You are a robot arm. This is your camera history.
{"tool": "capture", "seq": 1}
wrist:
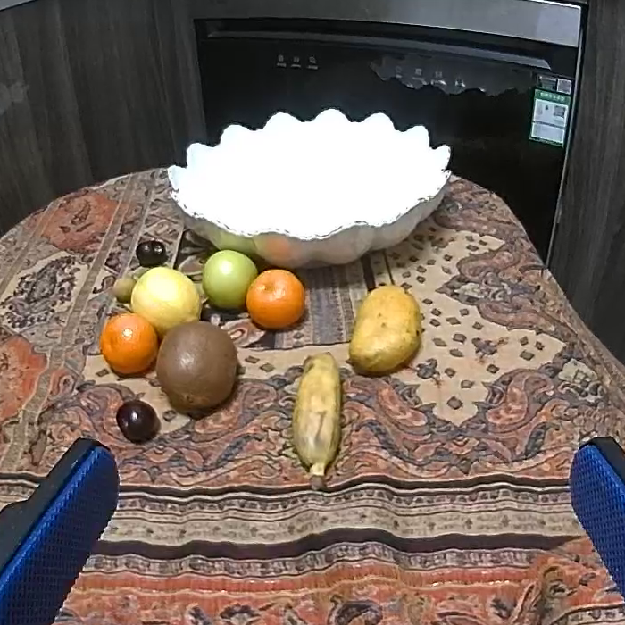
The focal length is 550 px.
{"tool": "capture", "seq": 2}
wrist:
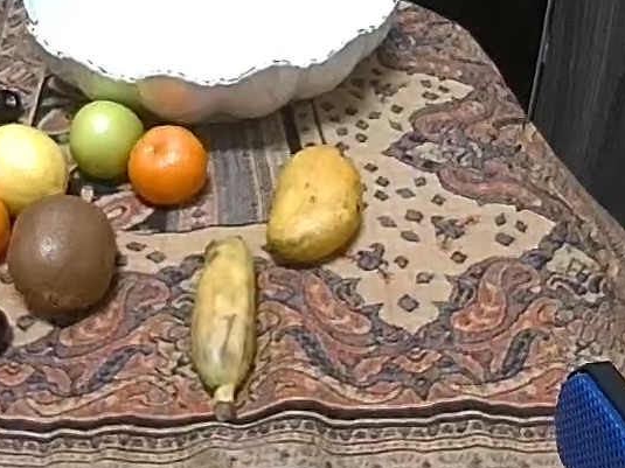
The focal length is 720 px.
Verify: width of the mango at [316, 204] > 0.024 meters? yep
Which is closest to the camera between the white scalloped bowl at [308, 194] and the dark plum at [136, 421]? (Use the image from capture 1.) The dark plum is in front.
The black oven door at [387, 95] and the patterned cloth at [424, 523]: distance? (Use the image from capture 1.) About 0.570 meters.
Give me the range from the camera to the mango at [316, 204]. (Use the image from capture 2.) 0.379 meters or so.
